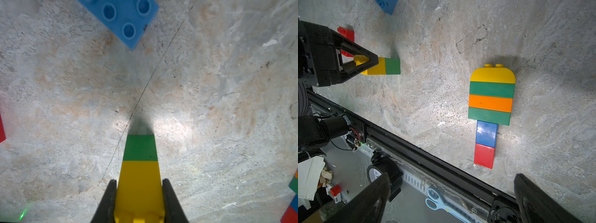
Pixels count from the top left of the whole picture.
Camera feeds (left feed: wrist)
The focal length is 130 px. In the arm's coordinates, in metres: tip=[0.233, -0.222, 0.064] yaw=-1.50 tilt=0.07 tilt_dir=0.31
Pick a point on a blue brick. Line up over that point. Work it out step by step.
Blue brick: pixel (125, 19)
Spot straight below the gripper: (140, 139)
Error right in the image ~ -0.010 m
Error up in the image ~ 0.107 m
Image right, in the arm's axes = (cos(yaw), sin(yaw)) = (cos(-1.50), sin(-1.50)) = (0.071, -0.997)
Image up, in the arm's axes = (-sin(yaw), cos(yaw)) = (0.997, 0.071)
Move = error right * image right + error up * image up = -0.010 * (0.071, -0.997) + 0.107 * (0.997, 0.071) = (0.106, 0.018) m
New position = tip + move = (0.233, -0.222) + (0.106, 0.018) = (0.339, -0.204) m
Length of the move = sqrt(0.106**2 + 0.018**2) = 0.108 m
Lined up already (within 0.02 m)? 0.108 >= 0.02, so no
